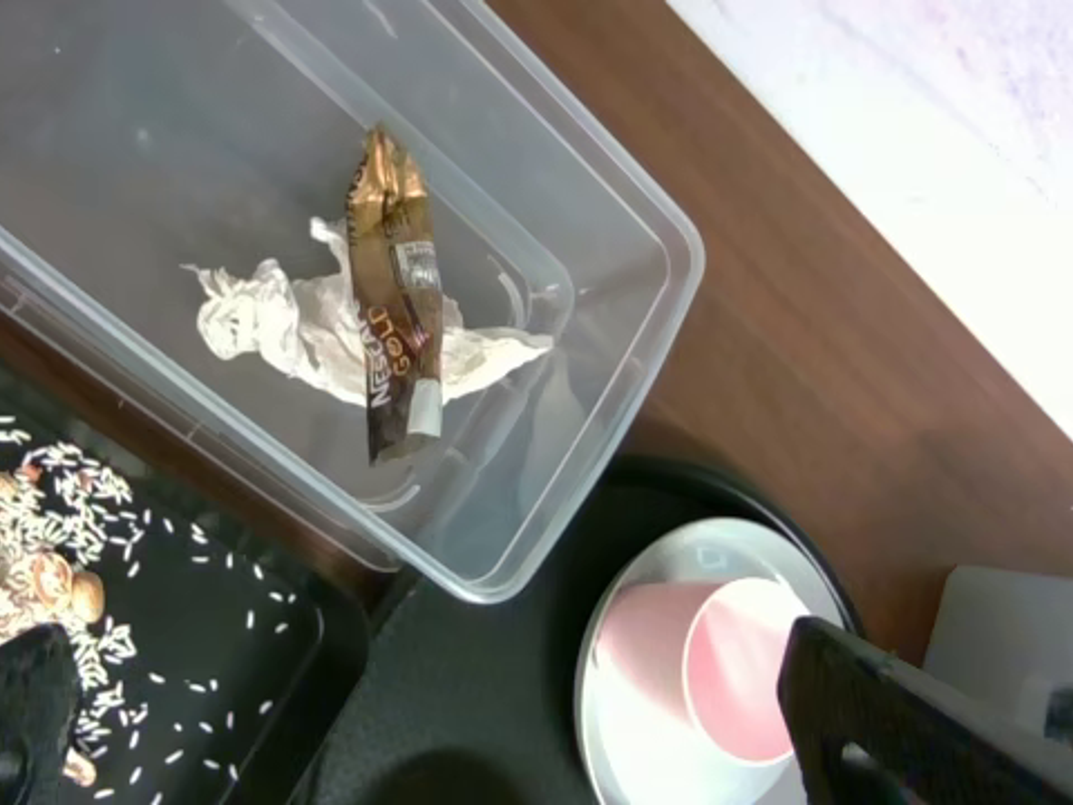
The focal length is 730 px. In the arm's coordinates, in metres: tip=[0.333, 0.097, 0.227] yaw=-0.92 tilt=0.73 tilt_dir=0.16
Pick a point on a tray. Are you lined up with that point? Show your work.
Tray: at (251, 638)
Where the gripper would land if it went straight down: (218, 569)
Offset right in the image ≈ 0.015 m
Offset up in the image ≈ -0.029 m
Image right, in the arm's axes = (cos(yaw), sin(yaw)) = (cos(-0.92), sin(-0.92)) = (0.606, -0.796)
Image up, in the arm's axes = (-sin(yaw), cos(yaw)) = (0.796, 0.606)
Move = offset right × image right + offset up × image up = 0.015 × (0.606, -0.796) + (-0.029) × (0.796, 0.606) = (-0.014, -0.030) m
Target = tip + move = (0.333, 0.097) + (-0.014, -0.030) = (0.319, 0.067) m
Length of the move = √((-0.014)² + (-0.030)²) = 0.033 m
Lined up (within 0.02 m)? 0.033 ≥ 0.02, so no
